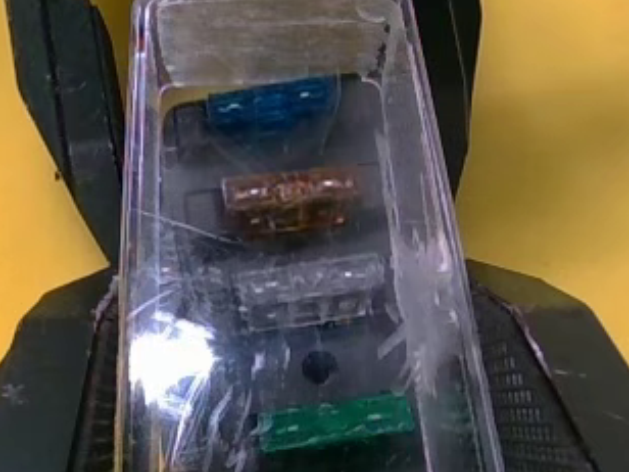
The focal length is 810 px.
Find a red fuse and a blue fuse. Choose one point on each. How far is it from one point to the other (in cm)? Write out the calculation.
Red fuse: at (307, 199), depth: about 10.4 cm
Blue fuse: at (272, 107), depth: about 11.0 cm
Gap across the image: about 1.3 cm
Depth gap = 11.0 - 10.4 = 0.6 cm
Straight-line distance = sqrt(gap across the image^2 + depth gap^2) = sqrt(1.3^2 + 0.6^2) = 1.4 cm
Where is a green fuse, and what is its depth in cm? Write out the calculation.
Position in the image: (317, 426)
Edge pixels: (260, 434), (412, 413)
Apparent span = sqrt((412 - 260)^2 + (434 - 413)^2) = 153 px
Real span: about 1.7 cm
Depth = focal length * real span / apparent span = 810 * 1.7 / 153 = 9.0 cm
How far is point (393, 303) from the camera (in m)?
0.097
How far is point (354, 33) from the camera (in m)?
0.112
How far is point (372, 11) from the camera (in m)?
0.110
